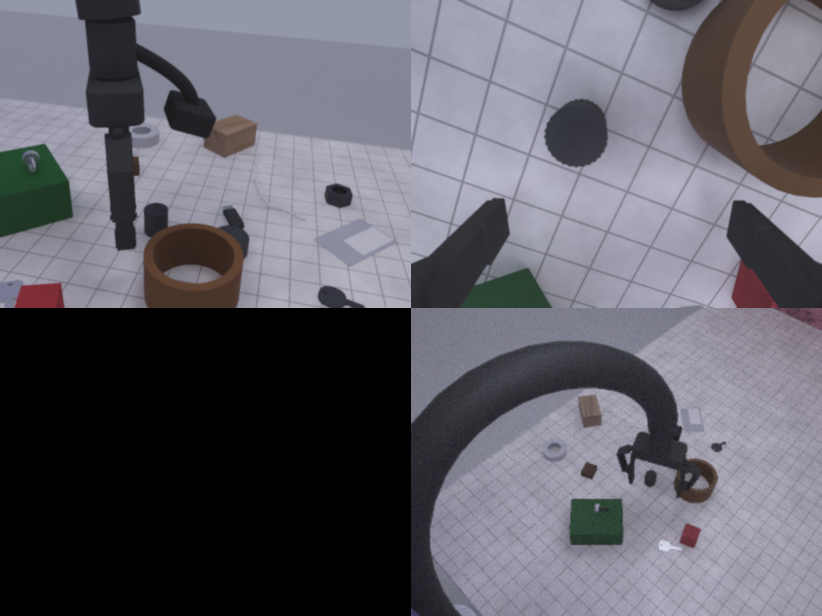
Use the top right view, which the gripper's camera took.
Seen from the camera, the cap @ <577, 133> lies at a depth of 110 millimetres.
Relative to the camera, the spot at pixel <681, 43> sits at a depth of 129 millimetres.
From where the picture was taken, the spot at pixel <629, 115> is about 139 millimetres away.
